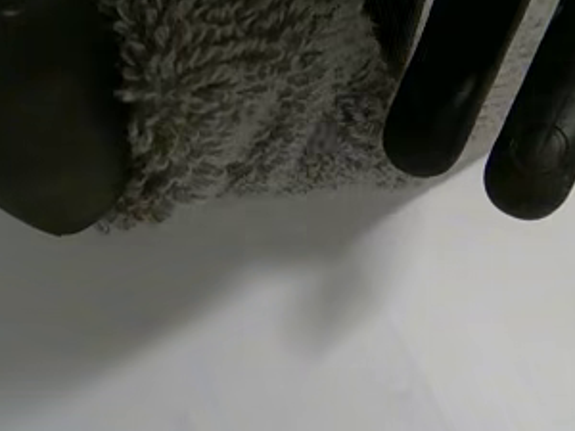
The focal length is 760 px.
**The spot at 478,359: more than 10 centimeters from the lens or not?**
Yes.

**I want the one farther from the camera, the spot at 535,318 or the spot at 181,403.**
The spot at 535,318.

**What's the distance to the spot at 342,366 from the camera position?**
16.3 centimeters.

